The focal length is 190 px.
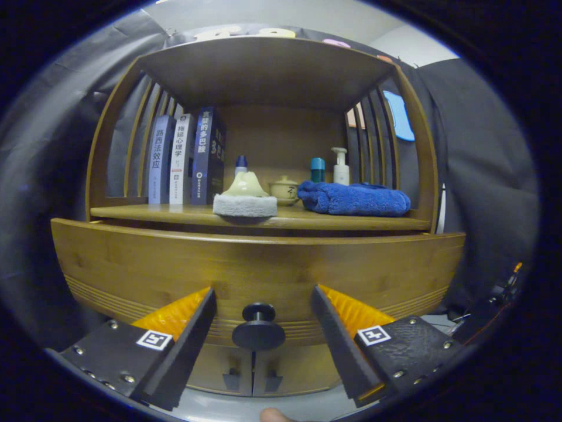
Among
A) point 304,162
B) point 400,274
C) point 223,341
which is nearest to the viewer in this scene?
point 223,341

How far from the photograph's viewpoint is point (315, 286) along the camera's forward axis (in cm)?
14.0

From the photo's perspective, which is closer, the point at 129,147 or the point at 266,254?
the point at 266,254

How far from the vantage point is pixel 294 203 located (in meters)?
0.476

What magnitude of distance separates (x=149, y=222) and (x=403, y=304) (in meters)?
0.324

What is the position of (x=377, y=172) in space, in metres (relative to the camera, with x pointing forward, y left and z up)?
(0.424, -0.239, 0.109)

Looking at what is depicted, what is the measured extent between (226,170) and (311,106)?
36.7cm

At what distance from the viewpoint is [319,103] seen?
19.98 inches

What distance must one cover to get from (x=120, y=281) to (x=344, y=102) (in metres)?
0.682

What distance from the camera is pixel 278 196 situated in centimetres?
45.9

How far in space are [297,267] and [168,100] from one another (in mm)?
549

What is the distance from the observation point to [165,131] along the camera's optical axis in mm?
345

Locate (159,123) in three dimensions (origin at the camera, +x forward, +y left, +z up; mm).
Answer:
(341, 278, 242)

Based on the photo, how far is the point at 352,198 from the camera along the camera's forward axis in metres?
0.269

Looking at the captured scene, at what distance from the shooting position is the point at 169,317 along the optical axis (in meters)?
0.082

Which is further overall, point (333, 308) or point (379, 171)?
point (379, 171)

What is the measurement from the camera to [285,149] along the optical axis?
55.6 cm

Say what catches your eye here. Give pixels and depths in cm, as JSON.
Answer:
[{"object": "countertop", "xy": [166, 214], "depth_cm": 19.8}, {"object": "white pump bottle", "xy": [341, 167], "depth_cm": 49.6}, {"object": "teal bottle", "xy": [317, 169], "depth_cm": 47.9}, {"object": "small lidded pot", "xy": [284, 189], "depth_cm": 45.5}, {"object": "folded blue towel", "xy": [353, 197], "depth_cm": 27.0}, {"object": "cream handle", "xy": [245, 187], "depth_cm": 21.2}]
